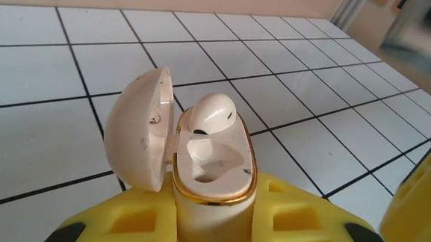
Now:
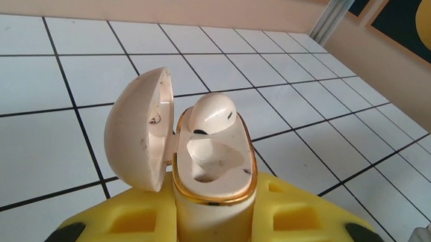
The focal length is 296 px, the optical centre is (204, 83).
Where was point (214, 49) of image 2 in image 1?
[230, 36]
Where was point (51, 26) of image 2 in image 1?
[64, 16]
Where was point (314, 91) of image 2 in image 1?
[337, 77]
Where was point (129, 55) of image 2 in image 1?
[143, 43]
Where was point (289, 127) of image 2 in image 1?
[311, 114]
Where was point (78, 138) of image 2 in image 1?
[91, 127]
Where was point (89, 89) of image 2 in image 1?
[102, 77]
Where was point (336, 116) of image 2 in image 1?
[361, 102]
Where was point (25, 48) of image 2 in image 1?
[37, 38]
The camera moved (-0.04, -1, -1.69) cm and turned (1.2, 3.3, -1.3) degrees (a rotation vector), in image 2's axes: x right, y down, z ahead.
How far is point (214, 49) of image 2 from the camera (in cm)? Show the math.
In image 1: (230, 36)
Lens distortion: small
With the camera's turn undone = (230, 36) rotated by (-1.2, -3.3, 1.3) degrees = (214, 43)
Disparity in y = 43 - 49 = -6 px, too small to triangulate
Estimated depth ≈ 57.4 cm
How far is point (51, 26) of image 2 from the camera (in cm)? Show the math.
In image 1: (64, 16)
Lens distortion: small
With the camera's turn undone = (64, 16) rotated by (-1.2, -3.3, 1.3) degrees = (45, 17)
Disparity in y = 17 - 26 = -9 px, too small to triangulate
Estimated depth ≈ 43.7 cm
